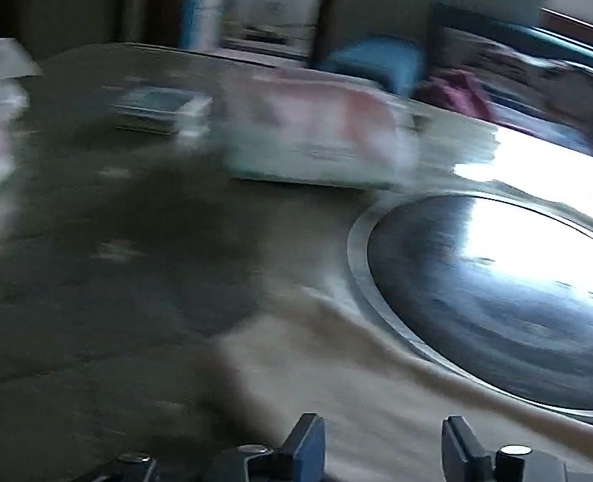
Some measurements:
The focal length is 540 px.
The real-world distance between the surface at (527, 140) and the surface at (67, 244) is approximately 51.3 cm.
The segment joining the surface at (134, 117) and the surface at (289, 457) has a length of 37.9 cm.
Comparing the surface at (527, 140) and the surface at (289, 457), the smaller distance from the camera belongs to the surface at (289, 457).
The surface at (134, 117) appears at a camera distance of 42.9 cm.
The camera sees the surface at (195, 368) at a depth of 21.8 cm.
